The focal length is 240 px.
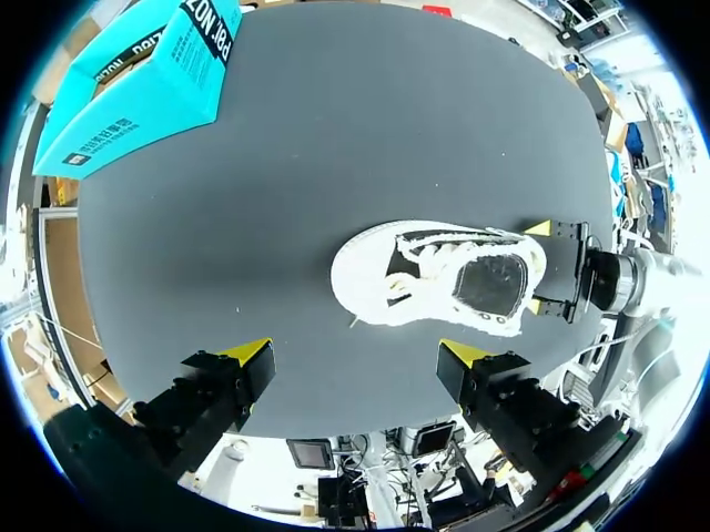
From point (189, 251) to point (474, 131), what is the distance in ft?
1.267

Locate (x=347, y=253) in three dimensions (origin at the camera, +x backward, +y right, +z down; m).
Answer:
(-0.229, -0.009, -0.007)

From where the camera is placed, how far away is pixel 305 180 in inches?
9.19

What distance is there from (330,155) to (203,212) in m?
0.158

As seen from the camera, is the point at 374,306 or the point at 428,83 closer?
the point at 374,306

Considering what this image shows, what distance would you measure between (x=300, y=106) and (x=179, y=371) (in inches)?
15.69

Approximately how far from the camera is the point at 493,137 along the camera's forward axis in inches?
9.79

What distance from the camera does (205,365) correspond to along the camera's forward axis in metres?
0.064

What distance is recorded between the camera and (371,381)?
0.278 m

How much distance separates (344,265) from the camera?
8.81 inches

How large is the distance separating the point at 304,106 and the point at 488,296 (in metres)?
0.273

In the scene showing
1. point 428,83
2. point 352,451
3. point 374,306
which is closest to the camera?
point 374,306

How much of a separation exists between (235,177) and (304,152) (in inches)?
3.22

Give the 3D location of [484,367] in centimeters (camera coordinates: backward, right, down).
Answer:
(-6.6, 4.4, 3.7)

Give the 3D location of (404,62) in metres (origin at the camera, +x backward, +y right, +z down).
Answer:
(-0.222, 0.062, -0.260)

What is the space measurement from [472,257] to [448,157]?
0.141 m

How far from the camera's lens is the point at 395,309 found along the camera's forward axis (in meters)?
0.201

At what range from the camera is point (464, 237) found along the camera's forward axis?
7.74 inches

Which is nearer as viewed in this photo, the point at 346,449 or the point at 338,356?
the point at 338,356

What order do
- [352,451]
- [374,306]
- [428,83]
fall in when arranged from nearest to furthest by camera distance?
[374,306] < [428,83] < [352,451]

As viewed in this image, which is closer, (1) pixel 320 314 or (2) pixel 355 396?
(1) pixel 320 314

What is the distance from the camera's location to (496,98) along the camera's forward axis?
24.1 centimetres

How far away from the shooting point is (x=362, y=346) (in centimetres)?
26.8
